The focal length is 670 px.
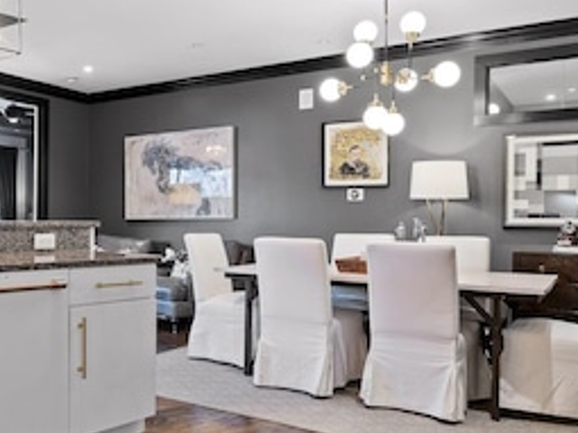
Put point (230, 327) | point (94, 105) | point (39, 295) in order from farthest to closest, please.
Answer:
point (94, 105) > point (230, 327) > point (39, 295)

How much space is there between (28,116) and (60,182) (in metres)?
0.88

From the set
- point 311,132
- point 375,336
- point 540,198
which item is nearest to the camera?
point 375,336

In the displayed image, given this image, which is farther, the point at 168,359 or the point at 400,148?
the point at 400,148

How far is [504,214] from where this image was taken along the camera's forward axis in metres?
5.92

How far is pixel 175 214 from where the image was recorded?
297 inches

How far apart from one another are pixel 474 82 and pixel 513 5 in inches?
34.7

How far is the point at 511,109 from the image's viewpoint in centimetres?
594

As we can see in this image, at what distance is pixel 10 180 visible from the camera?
7469 mm

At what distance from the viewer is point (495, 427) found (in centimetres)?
378

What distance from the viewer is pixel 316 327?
424 centimetres

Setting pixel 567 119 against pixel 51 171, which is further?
pixel 51 171

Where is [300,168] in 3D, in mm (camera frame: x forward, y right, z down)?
(6884, 63, -475)

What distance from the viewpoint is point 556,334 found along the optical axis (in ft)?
13.0

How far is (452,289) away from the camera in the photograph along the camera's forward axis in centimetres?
376

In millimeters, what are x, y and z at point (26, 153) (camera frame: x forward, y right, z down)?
(7493, -3111, -751)

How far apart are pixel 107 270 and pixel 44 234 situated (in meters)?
0.59

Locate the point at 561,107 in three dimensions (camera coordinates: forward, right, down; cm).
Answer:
(577, 204, -85)

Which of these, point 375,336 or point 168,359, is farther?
point 168,359

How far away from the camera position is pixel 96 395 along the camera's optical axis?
292cm

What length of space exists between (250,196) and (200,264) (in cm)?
213

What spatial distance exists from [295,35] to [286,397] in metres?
3.17

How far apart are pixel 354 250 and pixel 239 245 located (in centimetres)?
164
